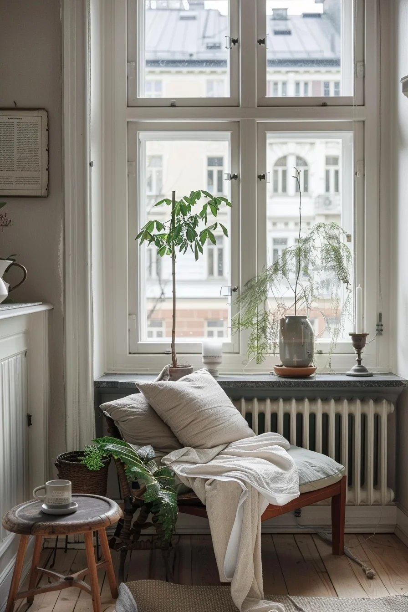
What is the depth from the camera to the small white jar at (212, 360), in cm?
300.4
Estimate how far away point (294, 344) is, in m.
2.98
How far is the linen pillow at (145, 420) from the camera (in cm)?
250.8
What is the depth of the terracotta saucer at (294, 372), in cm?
297.1
